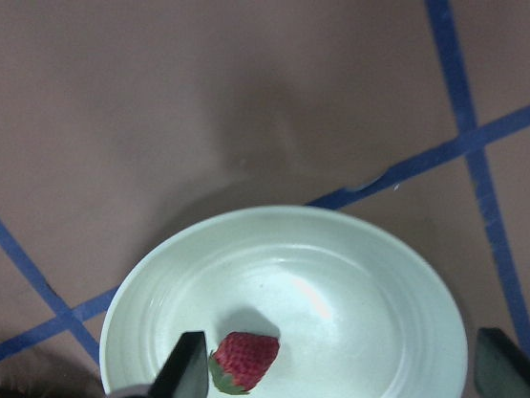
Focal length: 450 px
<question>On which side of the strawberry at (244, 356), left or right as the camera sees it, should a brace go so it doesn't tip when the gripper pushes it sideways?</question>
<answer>left</answer>
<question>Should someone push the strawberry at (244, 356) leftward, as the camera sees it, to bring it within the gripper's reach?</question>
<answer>no</answer>
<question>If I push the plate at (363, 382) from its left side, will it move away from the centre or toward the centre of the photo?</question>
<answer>away from the centre</answer>
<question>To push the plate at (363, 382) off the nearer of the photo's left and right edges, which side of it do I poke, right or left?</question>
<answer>left</answer>
